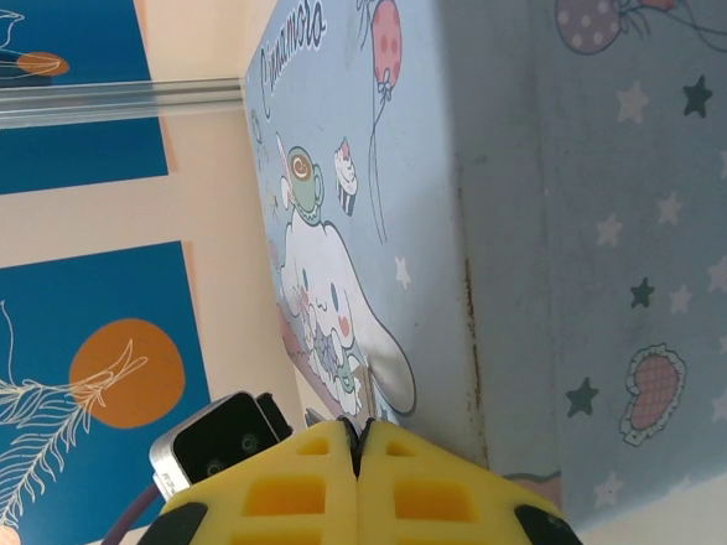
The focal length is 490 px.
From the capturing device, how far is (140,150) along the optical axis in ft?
2.48

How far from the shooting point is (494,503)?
6.4 cm

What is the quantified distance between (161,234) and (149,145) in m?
0.14

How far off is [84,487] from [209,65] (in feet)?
2.12

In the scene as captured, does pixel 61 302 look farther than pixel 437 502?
Yes

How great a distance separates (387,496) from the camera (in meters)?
0.07

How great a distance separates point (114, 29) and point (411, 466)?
2.299ft

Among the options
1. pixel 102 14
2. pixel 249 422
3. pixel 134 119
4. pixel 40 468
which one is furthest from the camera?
pixel 134 119

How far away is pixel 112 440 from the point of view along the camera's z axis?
0.70 metres

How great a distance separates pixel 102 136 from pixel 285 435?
706 millimetres

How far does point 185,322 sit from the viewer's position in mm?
747

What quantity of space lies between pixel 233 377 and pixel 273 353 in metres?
0.07

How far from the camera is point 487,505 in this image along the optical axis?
64 mm

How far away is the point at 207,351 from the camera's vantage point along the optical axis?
29.60 inches

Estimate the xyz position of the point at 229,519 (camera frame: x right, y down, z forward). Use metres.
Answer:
(-0.017, 0.031, 0.060)

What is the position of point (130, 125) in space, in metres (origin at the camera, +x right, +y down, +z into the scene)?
(-0.367, -0.231, 0.755)

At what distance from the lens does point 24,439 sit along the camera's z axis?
66.7 centimetres

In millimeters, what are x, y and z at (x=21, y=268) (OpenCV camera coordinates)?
(-496, -6, 689)

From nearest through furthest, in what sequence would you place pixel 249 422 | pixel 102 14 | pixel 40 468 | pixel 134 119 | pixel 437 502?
pixel 437 502 → pixel 249 422 → pixel 102 14 → pixel 40 468 → pixel 134 119

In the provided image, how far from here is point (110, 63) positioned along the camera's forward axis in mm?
669

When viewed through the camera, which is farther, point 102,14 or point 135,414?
point 135,414

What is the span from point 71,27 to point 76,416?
522mm

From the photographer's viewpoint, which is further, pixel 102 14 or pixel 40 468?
pixel 40 468
